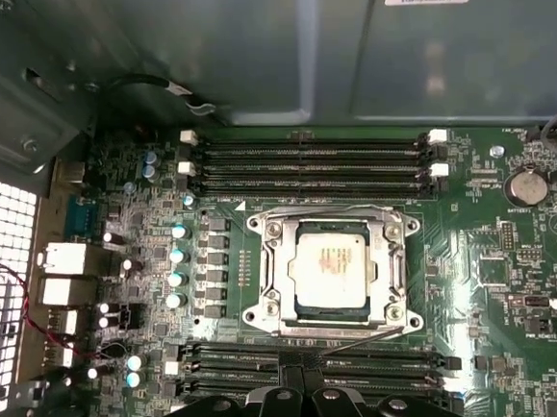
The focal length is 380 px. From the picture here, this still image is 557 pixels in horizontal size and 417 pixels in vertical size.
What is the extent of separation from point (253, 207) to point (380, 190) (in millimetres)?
77

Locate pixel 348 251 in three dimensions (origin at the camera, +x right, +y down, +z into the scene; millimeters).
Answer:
(40, 25, 217)

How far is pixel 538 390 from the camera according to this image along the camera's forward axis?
201 mm

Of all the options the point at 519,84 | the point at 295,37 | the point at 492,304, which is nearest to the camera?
the point at 295,37

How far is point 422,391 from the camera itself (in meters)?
0.201

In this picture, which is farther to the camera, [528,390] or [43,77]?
[528,390]

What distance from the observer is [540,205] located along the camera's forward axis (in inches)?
8.73

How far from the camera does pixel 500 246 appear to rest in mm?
219

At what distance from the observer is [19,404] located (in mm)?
194

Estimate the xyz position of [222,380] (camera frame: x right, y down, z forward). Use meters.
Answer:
(-0.032, 0.098, 0.213)

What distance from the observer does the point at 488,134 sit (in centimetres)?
23.3

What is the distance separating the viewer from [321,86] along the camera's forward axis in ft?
0.663

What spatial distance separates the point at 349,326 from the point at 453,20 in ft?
0.514

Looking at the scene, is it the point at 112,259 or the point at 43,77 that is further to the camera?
the point at 112,259

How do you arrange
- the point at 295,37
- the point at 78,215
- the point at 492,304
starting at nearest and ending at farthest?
the point at 295,37 → the point at 492,304 → the point at 78,215

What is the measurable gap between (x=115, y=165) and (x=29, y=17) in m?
0.107

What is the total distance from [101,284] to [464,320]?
216mm

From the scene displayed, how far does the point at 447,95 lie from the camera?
0.205 m

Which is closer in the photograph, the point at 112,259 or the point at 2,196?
the point at 2,196

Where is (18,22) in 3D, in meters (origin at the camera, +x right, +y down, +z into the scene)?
(-0.105, -0.075, 0.154)

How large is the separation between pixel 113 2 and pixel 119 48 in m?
0.029

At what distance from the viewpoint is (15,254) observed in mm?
193

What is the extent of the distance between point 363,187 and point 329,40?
3.65 inches
